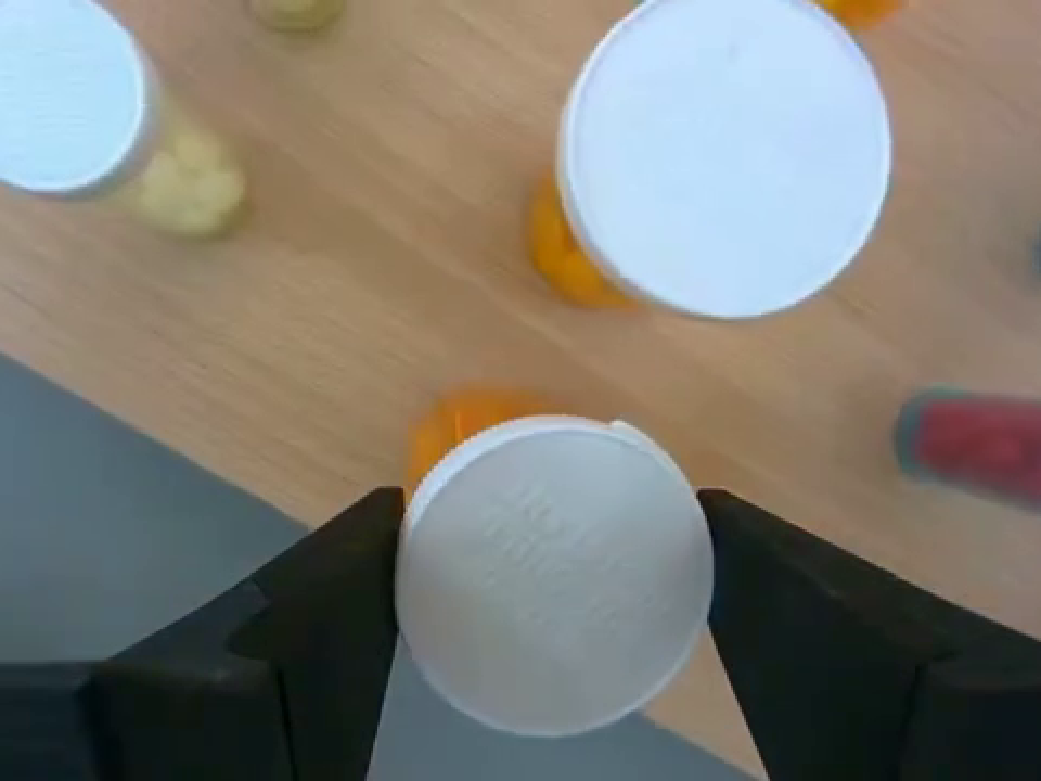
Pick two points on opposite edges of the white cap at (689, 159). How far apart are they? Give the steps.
Real size ≈ 3.8 cm
Opposite edges: (558, 159), (890, 159)
Size in the image = 890 − 558 = 332 px
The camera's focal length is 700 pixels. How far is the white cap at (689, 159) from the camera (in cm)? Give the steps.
Distance from the camera = focal length × real size ÷ size in the image = 700 × 3.8 ÷ 332 = 8.0 cm
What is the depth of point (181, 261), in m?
0.118
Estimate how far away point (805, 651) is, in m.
0.074
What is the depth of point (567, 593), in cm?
8.8
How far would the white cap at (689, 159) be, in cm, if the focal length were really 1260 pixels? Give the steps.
Distance from the camera = focal length × real size ÷ size in the image = 1260 × 3.8 ÷ 332 = 14.4 cm
